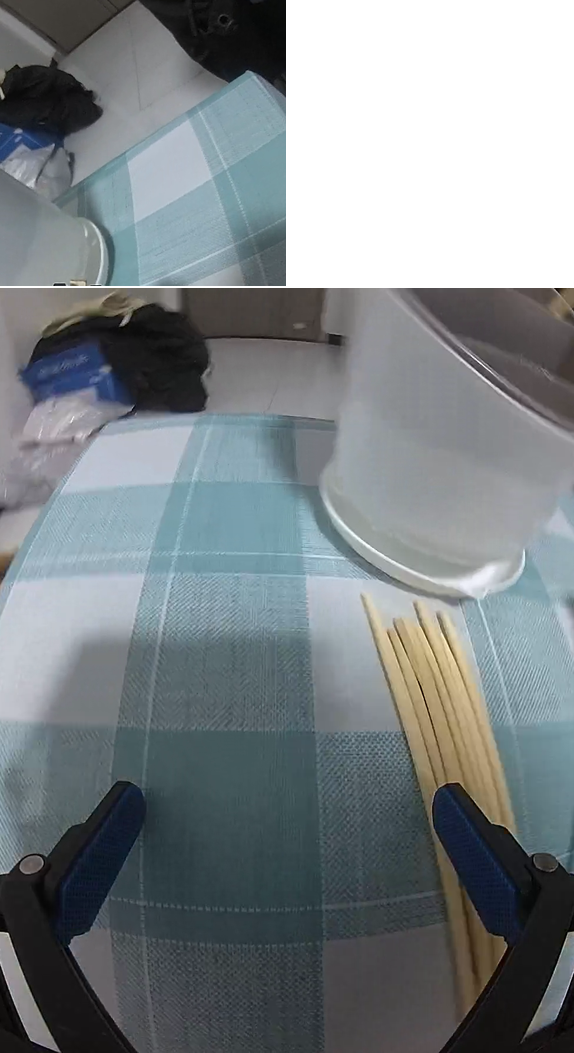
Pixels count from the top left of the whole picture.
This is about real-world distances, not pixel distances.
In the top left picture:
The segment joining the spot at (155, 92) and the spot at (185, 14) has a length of 0.87 m.
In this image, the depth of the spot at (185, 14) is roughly 0.36 m.
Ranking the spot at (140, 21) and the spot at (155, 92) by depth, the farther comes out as the spot at (140, 21).
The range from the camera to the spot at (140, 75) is 1.41 m.
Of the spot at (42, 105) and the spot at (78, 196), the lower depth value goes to the spot at (78, 196).
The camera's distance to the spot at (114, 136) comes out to 1.23 m.
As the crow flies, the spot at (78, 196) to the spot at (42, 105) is 1.03 m.
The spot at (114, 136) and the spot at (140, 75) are 0.35 m apart.
